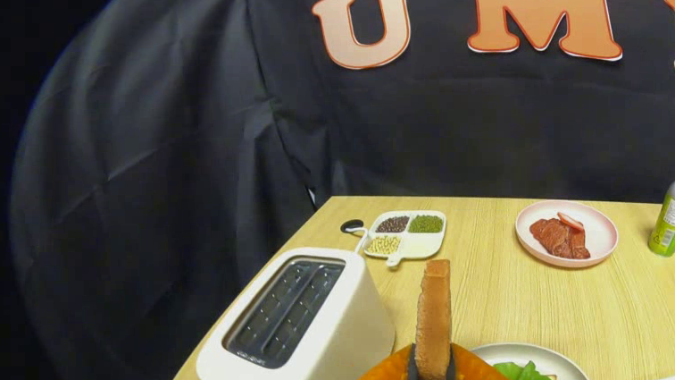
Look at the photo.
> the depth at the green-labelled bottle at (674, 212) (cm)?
23.5 centimeters
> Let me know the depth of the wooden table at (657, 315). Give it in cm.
18.2 centimeters
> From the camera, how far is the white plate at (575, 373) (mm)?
175 millimeters
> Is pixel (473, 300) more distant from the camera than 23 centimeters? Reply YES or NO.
YES
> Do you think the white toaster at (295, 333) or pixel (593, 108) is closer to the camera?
The white toaster at (295, 333)
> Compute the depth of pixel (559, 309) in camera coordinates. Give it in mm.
290 millimeters
